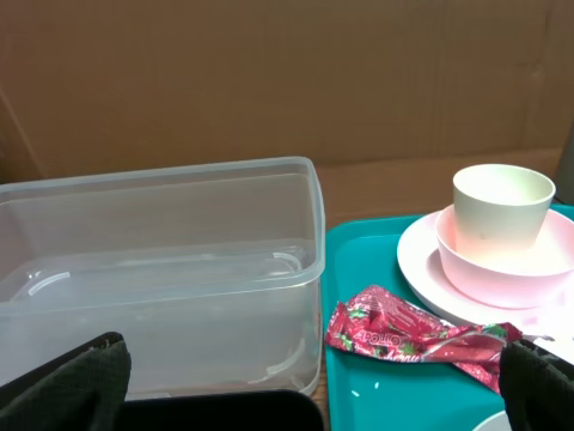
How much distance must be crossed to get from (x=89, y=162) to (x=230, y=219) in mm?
356

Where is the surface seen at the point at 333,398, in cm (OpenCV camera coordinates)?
(3.0, 11.9, 25.0)

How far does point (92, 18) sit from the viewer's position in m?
0.526

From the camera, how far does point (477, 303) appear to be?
0.305m

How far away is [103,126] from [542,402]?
0.645 meters

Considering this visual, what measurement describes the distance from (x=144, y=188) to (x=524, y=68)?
1.720ft

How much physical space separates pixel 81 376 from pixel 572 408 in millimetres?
93

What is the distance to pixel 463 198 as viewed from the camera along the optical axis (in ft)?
0.992

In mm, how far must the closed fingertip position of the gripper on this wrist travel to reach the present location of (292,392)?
145

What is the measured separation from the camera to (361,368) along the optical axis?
28.0 centimetres

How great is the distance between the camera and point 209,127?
1.944ft

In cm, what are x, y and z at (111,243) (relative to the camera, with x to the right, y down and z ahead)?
(-18.2, 2.9, 41.9)

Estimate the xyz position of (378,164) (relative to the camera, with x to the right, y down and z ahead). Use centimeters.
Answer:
(14.2, -7.9, 59.4)

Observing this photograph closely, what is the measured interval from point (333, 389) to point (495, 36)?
504 millimetres

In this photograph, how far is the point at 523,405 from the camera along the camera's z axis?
0.082m

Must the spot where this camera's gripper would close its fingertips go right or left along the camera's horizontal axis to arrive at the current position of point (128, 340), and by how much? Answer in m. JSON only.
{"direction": "left", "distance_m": 0.110}

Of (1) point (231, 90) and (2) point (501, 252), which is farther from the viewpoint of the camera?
(1) point (231, 90)

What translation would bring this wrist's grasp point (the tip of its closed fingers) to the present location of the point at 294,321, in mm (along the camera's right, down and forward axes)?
(-1, 34, 156)

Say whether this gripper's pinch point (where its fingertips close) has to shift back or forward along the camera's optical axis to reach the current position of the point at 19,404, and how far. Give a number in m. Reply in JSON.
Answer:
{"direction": "back", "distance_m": 0.030}

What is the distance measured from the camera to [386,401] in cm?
25.5

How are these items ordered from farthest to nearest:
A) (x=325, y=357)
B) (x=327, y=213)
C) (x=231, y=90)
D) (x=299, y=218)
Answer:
(x=231, y=90) → (x=327, y=213) → (x=299, y=218) → (x=325, y=357)

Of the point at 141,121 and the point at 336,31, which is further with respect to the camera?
the point at 141,121

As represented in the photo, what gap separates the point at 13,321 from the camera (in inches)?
9.80

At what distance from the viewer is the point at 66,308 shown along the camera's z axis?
0.240 m

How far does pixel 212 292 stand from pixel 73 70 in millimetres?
489

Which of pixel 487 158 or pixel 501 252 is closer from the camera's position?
pixel 501 252

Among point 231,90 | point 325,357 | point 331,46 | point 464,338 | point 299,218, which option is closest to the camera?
point 464,338
